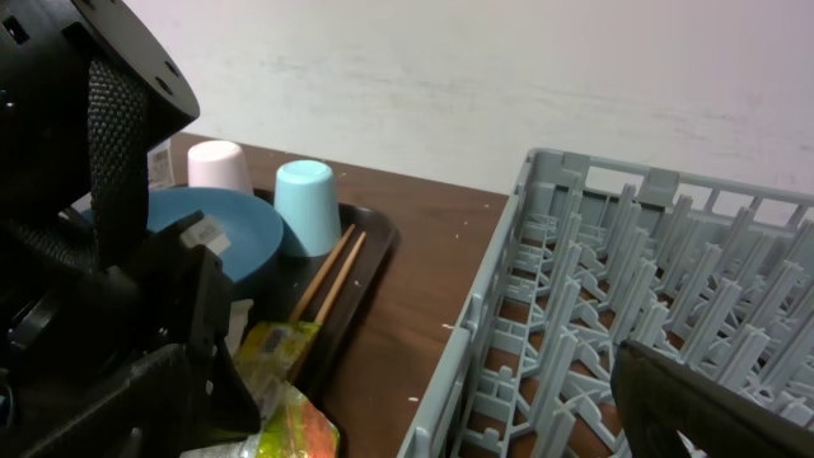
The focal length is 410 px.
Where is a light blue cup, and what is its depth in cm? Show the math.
Pixel: (307, 205)
Endpoints: (301, 160), (312, 256)
Size in pixels = sqrt((312 - 301)^2 + (256 - 160)^2) = 97 px
Real size: about 10.0 cm
Depth = focal length * real size / size in pixels = 410 * 10.0 / 97 = 42.3 cm
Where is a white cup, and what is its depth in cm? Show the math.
Pixel: (216, 158)
Endpoints: (218, 187), (224, 142)
Size in pixels = sqrt((224 - 218)^2 + (187 - 142)^2) = 45 px
Real size: about 5.2 cm
Depth = focal length * real size / size in pixels = 410 * 5.2 / 45 = 47.4 cm
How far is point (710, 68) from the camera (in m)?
0.473
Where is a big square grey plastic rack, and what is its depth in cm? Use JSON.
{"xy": [623, 265], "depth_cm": 36.5}
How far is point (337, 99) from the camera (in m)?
0.639
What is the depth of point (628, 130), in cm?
52.7
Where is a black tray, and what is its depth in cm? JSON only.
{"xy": [295, 269], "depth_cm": 41.3}
